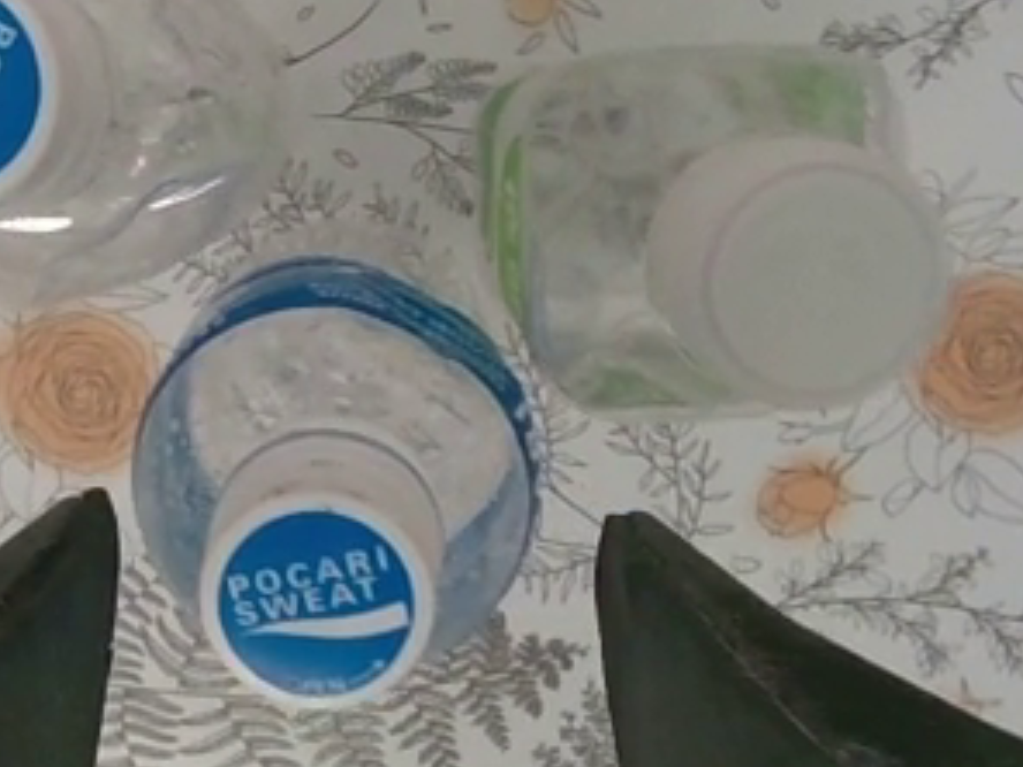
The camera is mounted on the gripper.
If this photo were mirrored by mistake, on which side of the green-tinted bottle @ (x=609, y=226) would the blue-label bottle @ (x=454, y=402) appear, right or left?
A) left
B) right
B
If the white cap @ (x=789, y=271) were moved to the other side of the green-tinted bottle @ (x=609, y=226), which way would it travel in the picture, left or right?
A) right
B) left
B
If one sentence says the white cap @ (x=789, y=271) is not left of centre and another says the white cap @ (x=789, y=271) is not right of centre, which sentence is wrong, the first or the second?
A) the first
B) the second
B
